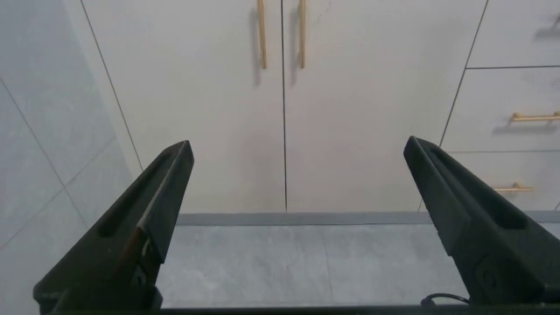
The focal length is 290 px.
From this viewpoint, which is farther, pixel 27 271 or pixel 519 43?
pixel 519 43

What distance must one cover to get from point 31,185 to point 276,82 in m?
0.504

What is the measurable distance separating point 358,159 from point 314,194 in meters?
0.174

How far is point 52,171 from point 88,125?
0.141m

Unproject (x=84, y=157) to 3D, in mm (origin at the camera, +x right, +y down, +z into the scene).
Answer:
(-417, -7, 608)

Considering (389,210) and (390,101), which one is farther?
(389,210)

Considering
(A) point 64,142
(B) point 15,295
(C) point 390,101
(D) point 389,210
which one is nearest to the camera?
(B) point 15,295

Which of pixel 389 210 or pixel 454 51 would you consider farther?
pixel 389 210

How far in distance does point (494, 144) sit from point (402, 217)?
0.359 metres

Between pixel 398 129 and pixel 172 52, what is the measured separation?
57.1 cm

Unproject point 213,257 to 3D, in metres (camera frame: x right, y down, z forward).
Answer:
(-0.206, 0.311, 0.916)

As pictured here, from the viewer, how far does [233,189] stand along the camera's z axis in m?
0.846

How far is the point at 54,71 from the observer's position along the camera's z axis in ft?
1.740

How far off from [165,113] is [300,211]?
49.4cm

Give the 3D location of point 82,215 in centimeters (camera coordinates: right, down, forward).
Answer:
(-41.4, 11.5, 59.8)

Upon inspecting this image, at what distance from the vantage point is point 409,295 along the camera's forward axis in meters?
0.811

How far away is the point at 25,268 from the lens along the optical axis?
1.514ft

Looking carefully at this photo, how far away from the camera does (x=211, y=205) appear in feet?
2.891

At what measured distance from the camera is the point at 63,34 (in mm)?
554

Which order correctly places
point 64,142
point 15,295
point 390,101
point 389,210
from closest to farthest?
point 15,295
point 64,142
point 390,101
point 389,210

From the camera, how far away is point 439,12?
0.571 metres

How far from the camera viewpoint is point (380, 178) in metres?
0.827

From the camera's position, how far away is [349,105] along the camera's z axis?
692 millimetres
